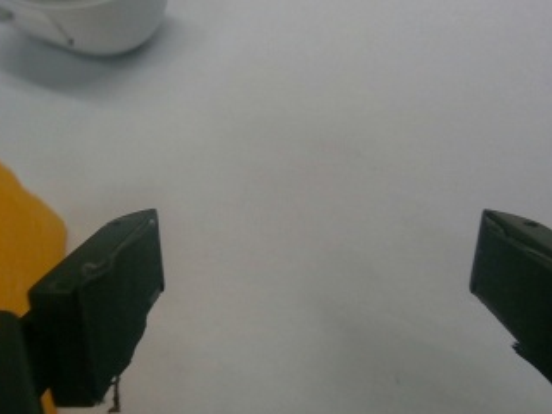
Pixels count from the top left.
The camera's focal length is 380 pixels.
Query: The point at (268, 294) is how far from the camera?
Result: 15.3cm
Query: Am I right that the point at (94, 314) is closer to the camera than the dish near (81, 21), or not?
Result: yep
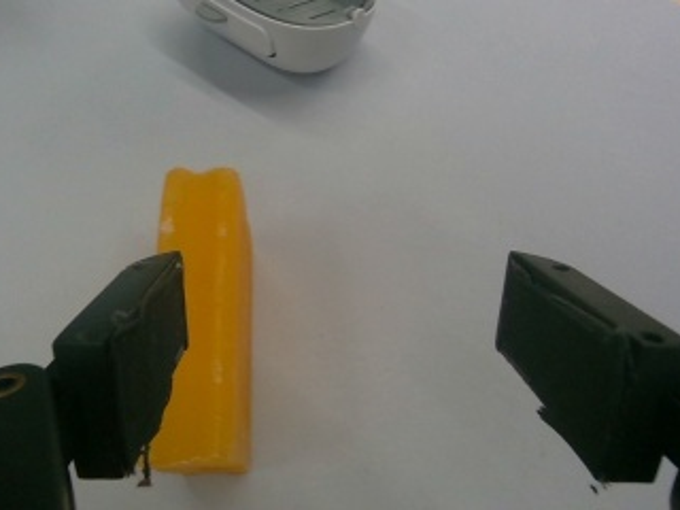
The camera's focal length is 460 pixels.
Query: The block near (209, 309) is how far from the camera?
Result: 14.8cm
